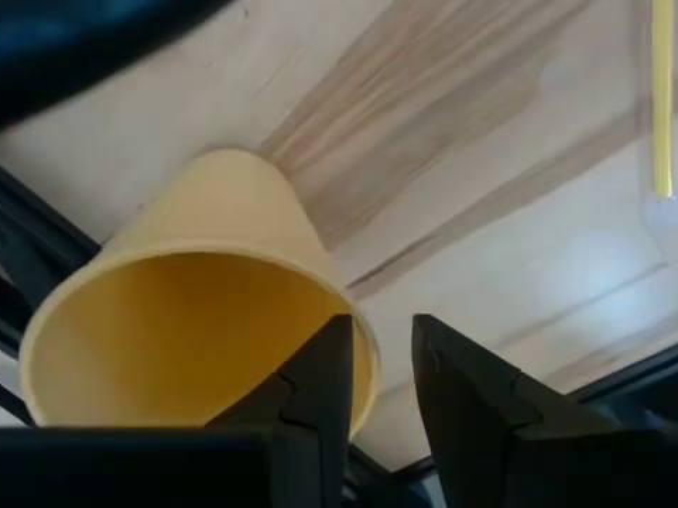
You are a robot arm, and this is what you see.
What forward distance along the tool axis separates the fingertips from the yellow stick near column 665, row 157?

Roughly 9.5 cm ahead of the tips.

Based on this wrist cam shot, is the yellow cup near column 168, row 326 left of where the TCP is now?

Yes

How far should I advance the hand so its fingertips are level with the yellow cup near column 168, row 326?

3.2 cm along the approach axis.

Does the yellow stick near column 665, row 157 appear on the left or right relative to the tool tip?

Right, no doubt.

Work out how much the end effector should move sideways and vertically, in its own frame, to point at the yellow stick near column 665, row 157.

It's 12.3 cm to the right and 3.1 cm up in the gripper's frame.

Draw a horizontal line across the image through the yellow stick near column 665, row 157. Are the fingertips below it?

Yes.

